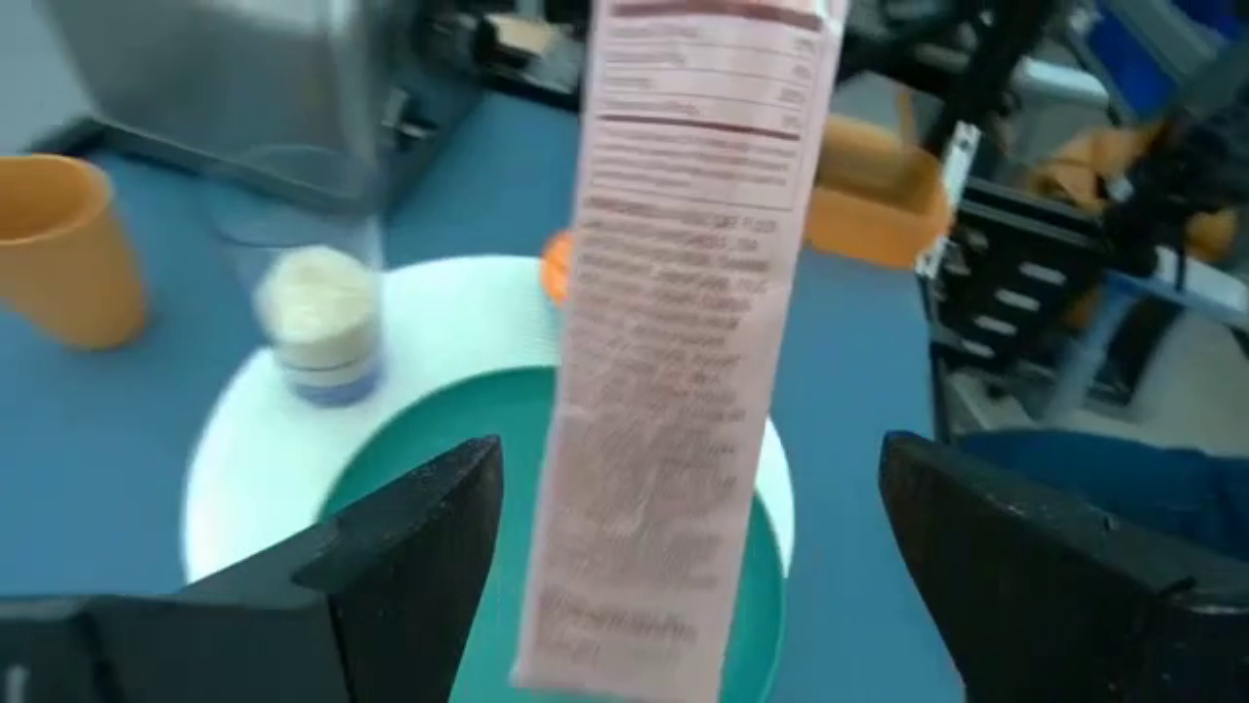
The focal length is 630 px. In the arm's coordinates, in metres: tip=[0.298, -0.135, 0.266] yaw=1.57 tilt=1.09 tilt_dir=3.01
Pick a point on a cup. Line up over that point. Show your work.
Cup: at (71, 284)
Going straight down, the gripper lands: below the picture
Offset right in the picture ≈ -0.290 m
Offset up in the picture ≈ 0.214 m
Picture right, in the arm's axes = (cos(yaw), sin(yaw)) = (cos(1.57), sin(1.57)) = (0.001, 1.000)
Picture up, in the arm's axes = (-sin(yaw), cos(yaw)) = (-1.000, 0.001)
Move = offset right * picture right + offset up * picture up = -0.290 * (0.001, 1.000) + 0.214 * (-1.000, 0.001) = (-0.214, -0.290) m
Target = tip + move = (0.298, -0.135) + (-0.214, -0.290) = (0.084, -0.425) m
Length of the move = sqrt((-0.214)^2 + (-0.290)^2) = 0.360 m
Already lined up (within 0.02 m)? 0.360 >= 0.02, so no
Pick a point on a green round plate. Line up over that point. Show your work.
Green round plate: at (500, 403)
Going straight down, the gripper lands: below the picture
Offset right in the picture ≈ -0.038 m
Offset up in the picture ≈ 0.199 m
Picture right, in the arm's axes = (cos(yaw), sin(yaw)) = (cos(1.57), sin(1.57)) = (0.001, 1.000)
Picture up, in the arm's axes = (-sin(yaw), cos(yaw)) = (-1.000, 0.001)
Move = offset right * picture right + offset up * picture up = -0.038 * (0.001, 1.000) + 0.199 * (-1.000, 0.001) = (-0.199, -0.038) m
Target = tip + move = (0.298, -0.135) + (-0.199, -0.038) = (0.099, -0.173) m
Length of the move = sqrt((-0.199)^2 + (-0.038)^2) = 0.203 m
Already lined up (within 0.02 m)? 0.203 >= 0.02, so no
